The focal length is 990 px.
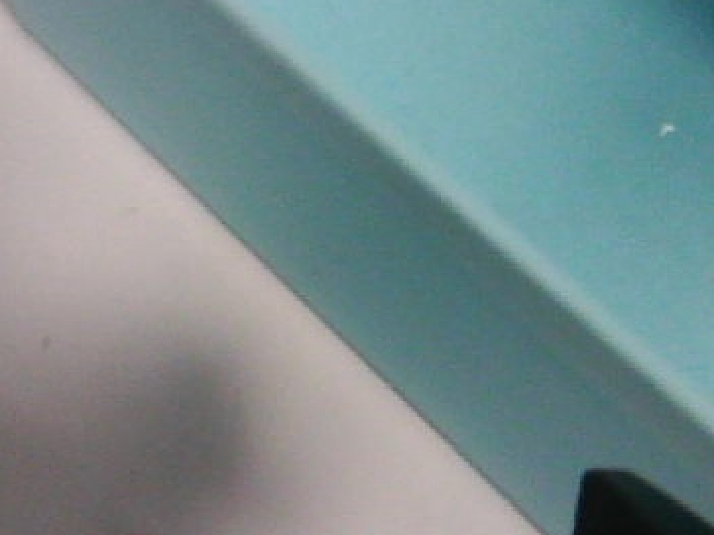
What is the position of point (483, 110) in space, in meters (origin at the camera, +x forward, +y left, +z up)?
(0.279, -0.035, 0.043)

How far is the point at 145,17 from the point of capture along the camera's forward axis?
20.2 cm

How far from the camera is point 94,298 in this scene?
24.7cm

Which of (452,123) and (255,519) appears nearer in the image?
(255,519)

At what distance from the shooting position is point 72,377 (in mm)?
239

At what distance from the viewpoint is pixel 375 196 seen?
0.180 metres

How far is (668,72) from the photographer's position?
11.60 inches

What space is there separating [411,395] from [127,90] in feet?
0.337

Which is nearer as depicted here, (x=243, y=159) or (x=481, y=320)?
(x=481, y=320)

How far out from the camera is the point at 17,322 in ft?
0.792

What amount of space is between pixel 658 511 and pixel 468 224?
70 millimetres

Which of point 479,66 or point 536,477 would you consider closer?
point 536,477

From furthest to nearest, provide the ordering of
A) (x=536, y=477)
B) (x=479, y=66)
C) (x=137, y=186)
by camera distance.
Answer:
(x=479, y=66) > (x=137, y=186) > (x=536, y=477)

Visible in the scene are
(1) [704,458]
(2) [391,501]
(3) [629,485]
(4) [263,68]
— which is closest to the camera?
(3) [629,485]

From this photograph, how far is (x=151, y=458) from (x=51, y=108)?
0.100 meters

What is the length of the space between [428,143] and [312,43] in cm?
4.4

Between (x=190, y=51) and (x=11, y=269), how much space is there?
0.280ft

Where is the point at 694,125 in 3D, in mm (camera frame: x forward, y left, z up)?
(289, -94, 40)

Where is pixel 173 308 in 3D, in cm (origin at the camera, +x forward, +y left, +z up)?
(25.0, 4.6, -1.0)

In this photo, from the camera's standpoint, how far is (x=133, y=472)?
0.762ft

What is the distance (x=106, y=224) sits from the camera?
256 millimetres

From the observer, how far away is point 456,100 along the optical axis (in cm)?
28.0

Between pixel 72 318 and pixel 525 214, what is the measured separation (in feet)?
0.398
